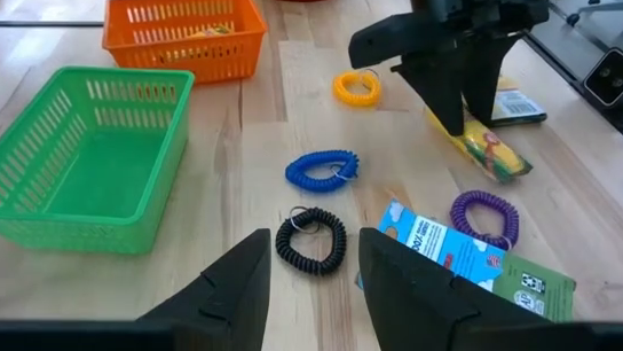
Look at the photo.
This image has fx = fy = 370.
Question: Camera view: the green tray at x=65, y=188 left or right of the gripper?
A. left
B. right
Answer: A. left

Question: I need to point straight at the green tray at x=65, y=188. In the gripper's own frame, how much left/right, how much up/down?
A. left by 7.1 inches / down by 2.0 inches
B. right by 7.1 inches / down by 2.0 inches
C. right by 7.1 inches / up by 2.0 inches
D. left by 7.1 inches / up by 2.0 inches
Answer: A. left by 7.1 inches / down by 2.0 inches

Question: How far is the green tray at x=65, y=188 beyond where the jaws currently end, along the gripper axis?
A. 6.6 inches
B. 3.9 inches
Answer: A. 6.6 inches

